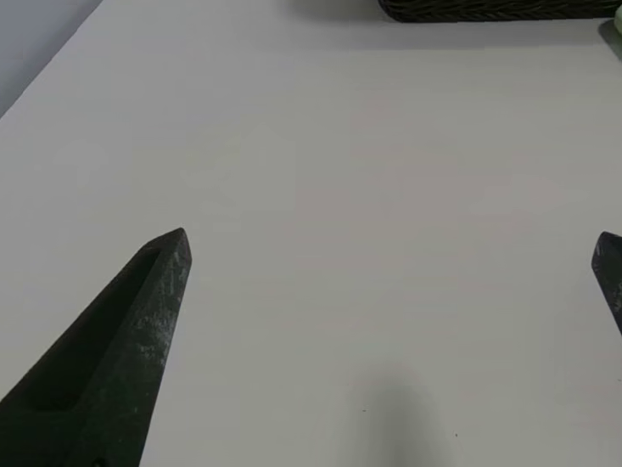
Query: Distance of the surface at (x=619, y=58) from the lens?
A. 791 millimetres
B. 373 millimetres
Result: B. 373 millimetres
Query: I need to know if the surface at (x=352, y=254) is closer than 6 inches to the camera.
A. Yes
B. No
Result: B. No
